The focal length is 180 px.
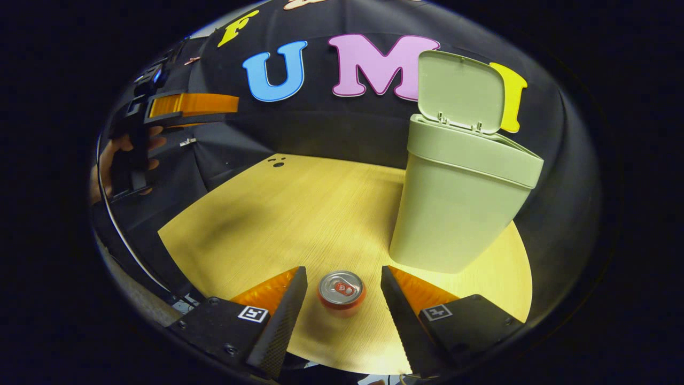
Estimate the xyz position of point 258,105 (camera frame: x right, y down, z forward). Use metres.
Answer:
(-0.366, -0.455, 0.575)

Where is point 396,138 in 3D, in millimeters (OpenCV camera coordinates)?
(184, -231, 542)

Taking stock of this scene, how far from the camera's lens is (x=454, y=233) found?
0.208m

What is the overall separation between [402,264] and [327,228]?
19.2cm

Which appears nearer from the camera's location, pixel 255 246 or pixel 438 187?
pixel 438 187

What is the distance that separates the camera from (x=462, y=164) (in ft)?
0.493

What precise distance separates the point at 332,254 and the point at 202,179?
2.964ft

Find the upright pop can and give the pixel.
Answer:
(342,290)

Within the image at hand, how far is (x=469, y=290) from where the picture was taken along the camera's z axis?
0.218 meters

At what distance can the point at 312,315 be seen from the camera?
0.212 meters

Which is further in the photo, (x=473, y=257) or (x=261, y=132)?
(x=261, y=132)

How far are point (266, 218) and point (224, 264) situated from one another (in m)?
0.183

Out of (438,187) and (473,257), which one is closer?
(438,187)

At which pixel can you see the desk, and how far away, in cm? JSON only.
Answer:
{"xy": [298, 214], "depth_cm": 43.8}

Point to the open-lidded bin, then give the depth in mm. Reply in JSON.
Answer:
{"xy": [459, 202], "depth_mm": 179}

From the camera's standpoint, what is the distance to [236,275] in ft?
0.880

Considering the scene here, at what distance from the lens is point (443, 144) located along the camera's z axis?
14.9 cm

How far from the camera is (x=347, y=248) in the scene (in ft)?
1.124

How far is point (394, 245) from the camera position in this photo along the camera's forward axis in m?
0.299

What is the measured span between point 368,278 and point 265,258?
21.4 centimetres
